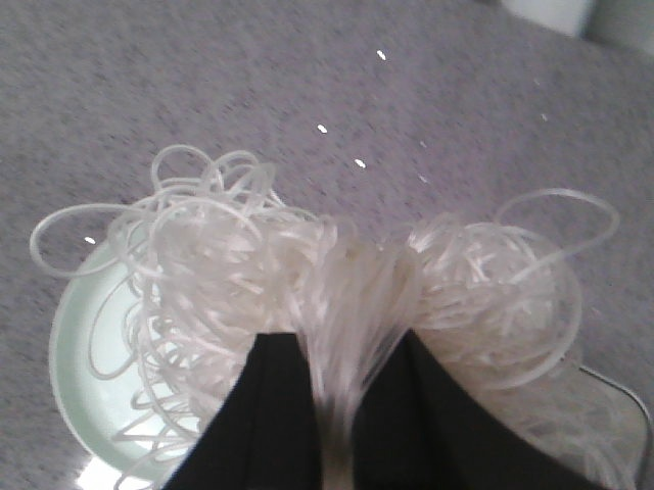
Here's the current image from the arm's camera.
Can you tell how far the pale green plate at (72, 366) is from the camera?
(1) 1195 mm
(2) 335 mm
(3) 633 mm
2
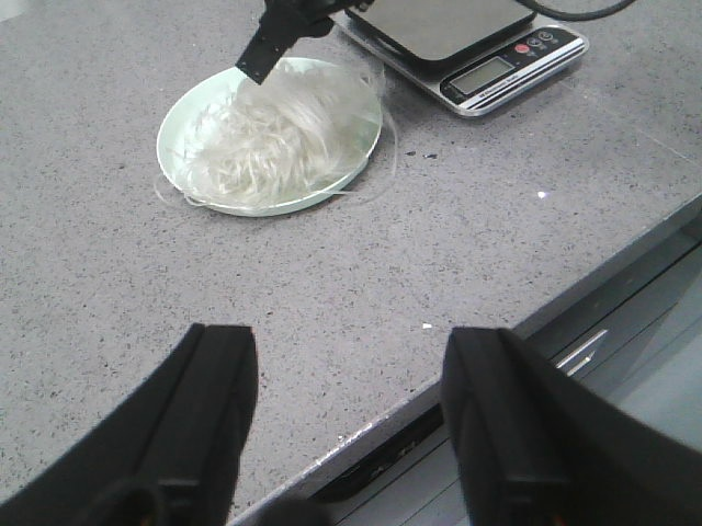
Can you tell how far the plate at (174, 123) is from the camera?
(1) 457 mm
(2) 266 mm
1
